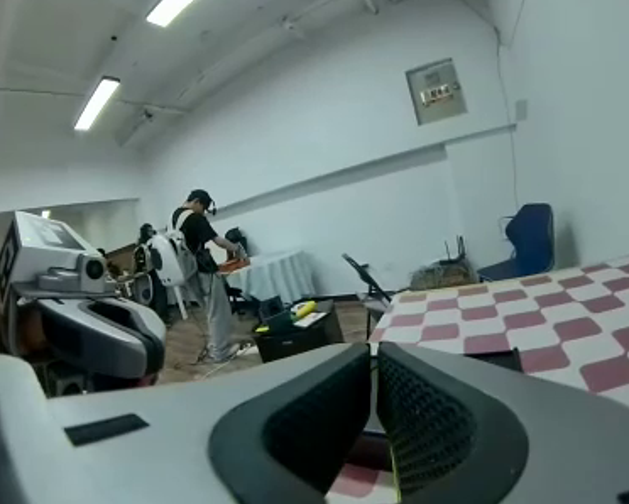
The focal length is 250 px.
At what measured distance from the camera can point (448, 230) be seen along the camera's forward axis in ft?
7.331

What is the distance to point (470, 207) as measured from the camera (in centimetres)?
203.3

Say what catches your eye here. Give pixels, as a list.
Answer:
- person (200, 269)

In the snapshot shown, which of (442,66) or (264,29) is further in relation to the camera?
(264,29)

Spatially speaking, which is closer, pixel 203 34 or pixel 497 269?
pixel 497 269

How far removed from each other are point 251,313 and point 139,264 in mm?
2067

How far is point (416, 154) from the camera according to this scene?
2.184 metres

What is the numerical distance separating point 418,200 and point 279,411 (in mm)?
2507

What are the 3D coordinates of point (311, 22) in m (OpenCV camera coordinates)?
(-0.156, -2.401, 2.125)

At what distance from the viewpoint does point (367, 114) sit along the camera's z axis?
2259 mm

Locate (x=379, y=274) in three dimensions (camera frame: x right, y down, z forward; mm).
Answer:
(698, 259, 2733)

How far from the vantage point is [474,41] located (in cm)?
154.1

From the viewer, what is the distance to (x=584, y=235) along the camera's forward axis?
1004 millimetres

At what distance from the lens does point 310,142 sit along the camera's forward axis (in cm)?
265.9

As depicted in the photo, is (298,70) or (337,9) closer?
(337,9)

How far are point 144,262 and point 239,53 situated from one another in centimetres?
327.5

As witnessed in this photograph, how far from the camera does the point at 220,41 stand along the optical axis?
7.881ft

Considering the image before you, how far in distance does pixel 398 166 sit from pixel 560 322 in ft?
7.279
